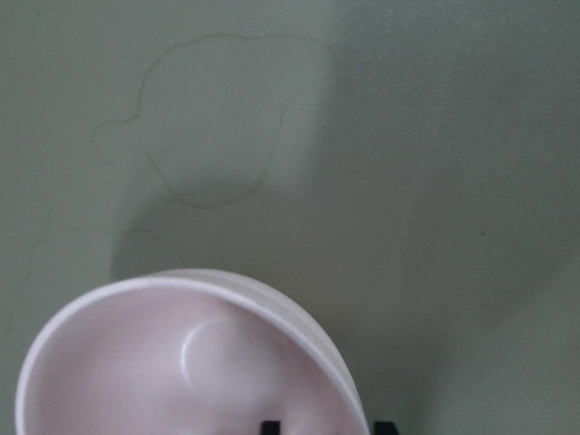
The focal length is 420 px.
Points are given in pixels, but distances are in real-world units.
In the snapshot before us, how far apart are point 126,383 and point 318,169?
0.118 meters

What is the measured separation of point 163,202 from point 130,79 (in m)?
0.053

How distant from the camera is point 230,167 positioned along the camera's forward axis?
172mm

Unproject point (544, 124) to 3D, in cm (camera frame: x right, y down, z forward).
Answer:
(9.0, -3.2, 14.8)

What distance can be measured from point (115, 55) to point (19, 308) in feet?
0.427

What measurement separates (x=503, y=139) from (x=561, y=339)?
8.0cm

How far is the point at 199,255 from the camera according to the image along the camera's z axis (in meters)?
0.181

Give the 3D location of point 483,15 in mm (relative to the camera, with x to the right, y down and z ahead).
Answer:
(67, -70, 145)

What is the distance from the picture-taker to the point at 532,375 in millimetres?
164

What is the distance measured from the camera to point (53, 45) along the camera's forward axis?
177 mm

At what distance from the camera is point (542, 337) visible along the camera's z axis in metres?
0.161

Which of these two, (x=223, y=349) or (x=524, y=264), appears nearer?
(x=524, y=264)

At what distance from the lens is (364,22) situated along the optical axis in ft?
0.501

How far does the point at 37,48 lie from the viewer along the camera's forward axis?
178 millimetres

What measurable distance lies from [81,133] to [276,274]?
0.104m

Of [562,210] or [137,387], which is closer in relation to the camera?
[562,210]

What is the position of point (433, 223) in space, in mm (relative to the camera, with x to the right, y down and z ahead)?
(55, 3, 161)

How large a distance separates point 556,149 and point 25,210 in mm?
223

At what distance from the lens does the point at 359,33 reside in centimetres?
15.4

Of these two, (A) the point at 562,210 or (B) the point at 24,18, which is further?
(B) the point at 24,18

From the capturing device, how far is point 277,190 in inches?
6.68
